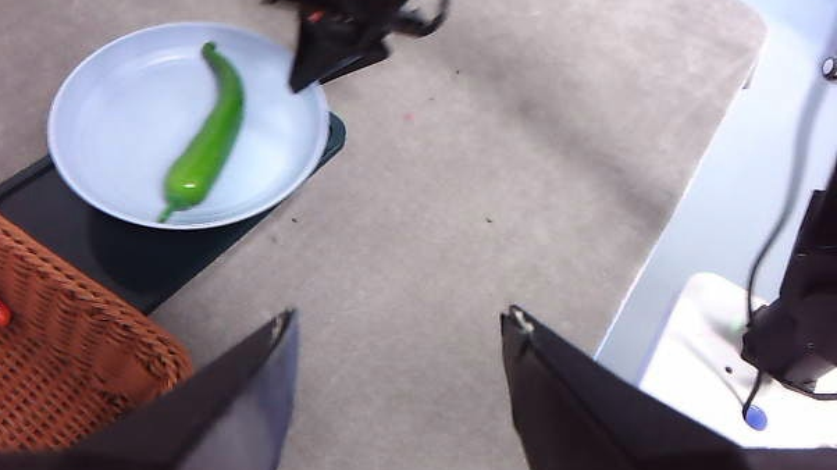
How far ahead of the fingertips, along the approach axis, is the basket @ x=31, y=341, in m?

Approximately 0.252 meters.

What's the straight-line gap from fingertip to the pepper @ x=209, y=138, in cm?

About 41.9 centimeters.

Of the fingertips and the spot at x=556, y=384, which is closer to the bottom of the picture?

The spot at x=556, y=384 is nearer the bottom of the picture than the fingertips.

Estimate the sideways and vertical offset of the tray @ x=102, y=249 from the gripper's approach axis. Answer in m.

You'd move 0.222 meters left and 0.126 meters down.

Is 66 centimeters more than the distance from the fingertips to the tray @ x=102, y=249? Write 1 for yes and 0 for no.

1

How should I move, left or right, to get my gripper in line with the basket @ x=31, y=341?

It's left for the basket @ x=31, y=341.

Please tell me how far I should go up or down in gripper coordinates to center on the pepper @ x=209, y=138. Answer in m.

You'd move 0.060 meters down.

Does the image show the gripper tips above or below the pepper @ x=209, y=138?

The gripper tips appear below the pepper @ x=209, y=138 in the image.

